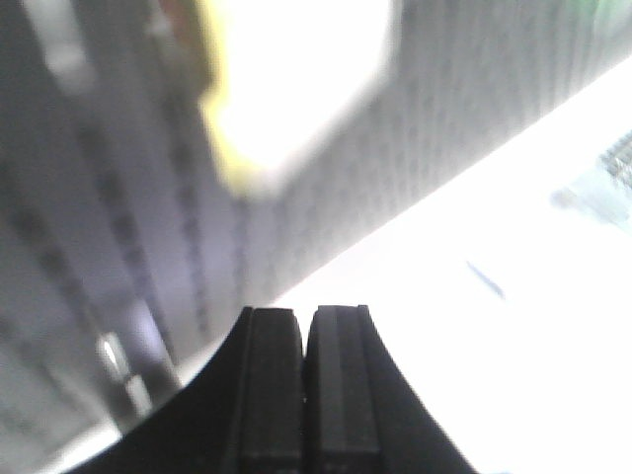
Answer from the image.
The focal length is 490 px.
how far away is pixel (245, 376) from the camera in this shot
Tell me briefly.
Somewhere near 83 mm.
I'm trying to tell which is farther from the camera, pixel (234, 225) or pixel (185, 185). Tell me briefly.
Pixel (234, 225) is more distant.
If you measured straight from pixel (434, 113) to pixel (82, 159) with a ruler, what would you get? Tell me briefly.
I get 144 mm.
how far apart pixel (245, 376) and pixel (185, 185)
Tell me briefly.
Roughly 63 mm.
